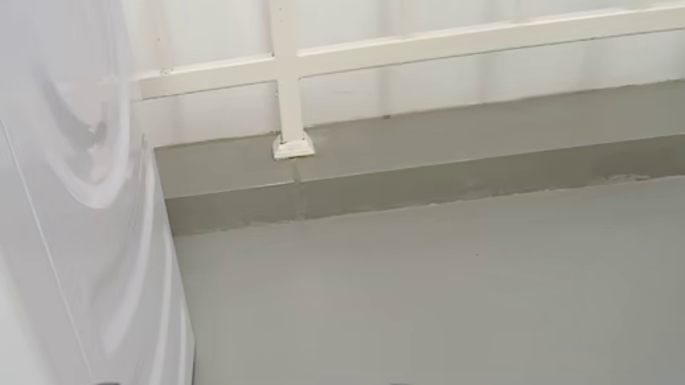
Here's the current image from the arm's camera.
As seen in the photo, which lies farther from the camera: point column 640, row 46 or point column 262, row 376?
point column 640, row 46
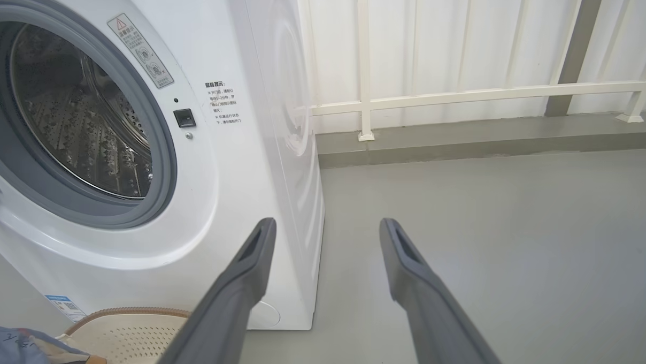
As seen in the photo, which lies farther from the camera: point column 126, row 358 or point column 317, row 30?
point column 317, row 30
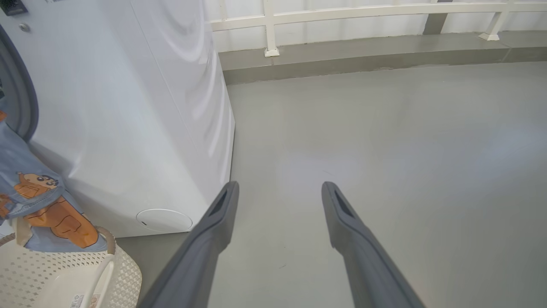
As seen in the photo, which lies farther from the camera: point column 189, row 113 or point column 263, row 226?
point column 263, row 226
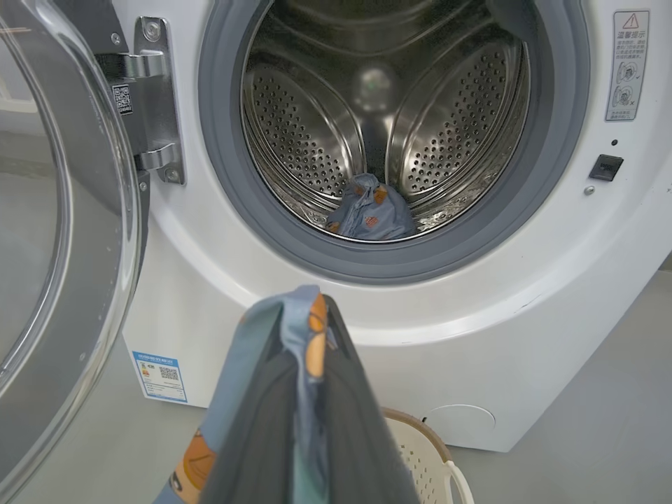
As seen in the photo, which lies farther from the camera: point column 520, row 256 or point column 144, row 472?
point column 144, row 472
